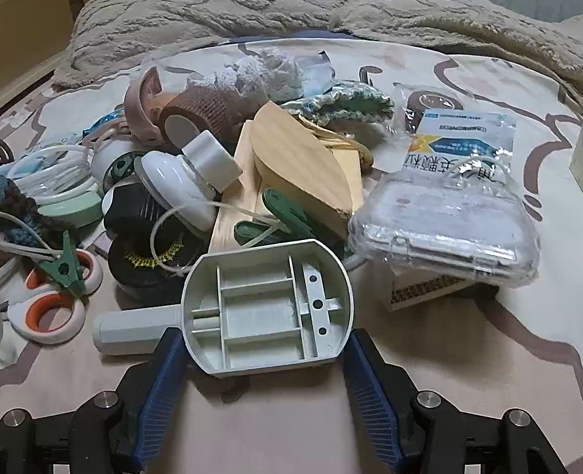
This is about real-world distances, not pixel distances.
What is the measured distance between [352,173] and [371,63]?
0.261 meters

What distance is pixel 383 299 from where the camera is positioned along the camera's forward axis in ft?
0.416

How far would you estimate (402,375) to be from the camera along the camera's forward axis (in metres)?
0.087

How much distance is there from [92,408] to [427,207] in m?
0.132

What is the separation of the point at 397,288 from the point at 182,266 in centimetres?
9.0

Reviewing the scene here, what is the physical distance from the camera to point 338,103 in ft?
0.619

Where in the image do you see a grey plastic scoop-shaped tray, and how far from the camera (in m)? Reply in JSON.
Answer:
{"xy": [265, 306], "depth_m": 0.125}

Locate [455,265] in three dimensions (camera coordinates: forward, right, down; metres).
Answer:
(0.100, 0.055, 0.009)

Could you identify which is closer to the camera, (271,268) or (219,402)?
(219,402)

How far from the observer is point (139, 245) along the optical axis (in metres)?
0.144

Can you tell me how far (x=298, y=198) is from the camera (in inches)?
5.64

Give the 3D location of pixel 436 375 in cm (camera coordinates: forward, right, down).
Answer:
(11.3, 5.8, 5.3)

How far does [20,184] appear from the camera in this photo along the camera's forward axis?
0.171 m

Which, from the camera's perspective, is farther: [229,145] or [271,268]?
[229,145]

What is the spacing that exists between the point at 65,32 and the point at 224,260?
1.138 metres

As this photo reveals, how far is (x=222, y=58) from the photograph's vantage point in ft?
1.290

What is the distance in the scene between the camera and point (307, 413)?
10.7 centimetres

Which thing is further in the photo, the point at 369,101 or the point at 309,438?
the point at 369,101
